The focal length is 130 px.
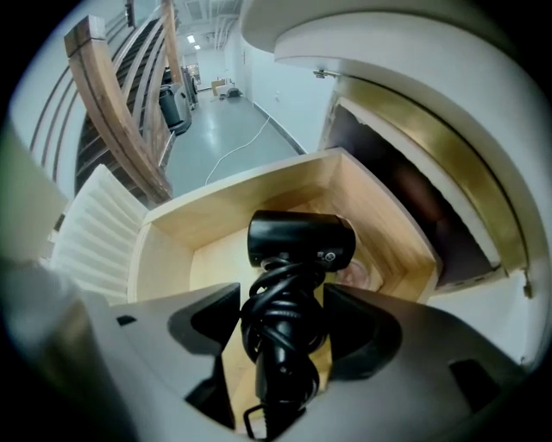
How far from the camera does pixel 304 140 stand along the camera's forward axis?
101.7 cm

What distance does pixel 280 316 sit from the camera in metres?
0.09

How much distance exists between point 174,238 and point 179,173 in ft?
3.87

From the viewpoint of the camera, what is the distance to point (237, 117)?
152.0 centimetres

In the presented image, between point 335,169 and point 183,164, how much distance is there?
136.4 centimetres

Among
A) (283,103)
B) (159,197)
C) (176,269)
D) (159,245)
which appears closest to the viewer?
(159,245)

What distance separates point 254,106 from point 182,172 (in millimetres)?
1762

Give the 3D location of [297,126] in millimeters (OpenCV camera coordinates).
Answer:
(169, -849, 1026)

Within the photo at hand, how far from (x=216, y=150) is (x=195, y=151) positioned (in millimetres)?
249

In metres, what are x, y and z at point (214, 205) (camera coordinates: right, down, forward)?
(-0.078, -0.017, 0.148)

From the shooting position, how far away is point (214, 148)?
1140 mm

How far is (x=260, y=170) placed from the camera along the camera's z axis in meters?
0.15

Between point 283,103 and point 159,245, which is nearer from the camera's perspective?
point 159,245

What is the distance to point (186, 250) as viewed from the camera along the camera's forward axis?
0.18 metres

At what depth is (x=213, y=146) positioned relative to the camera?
1.16m

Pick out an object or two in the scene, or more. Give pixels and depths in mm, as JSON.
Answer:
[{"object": "open wooden drawer", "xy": [258, 194], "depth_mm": 171}, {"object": "black hair dryer", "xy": [297, 247], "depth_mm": 127}]

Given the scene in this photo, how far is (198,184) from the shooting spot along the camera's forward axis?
92.1 centimetres

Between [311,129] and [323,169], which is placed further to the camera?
[311,129]
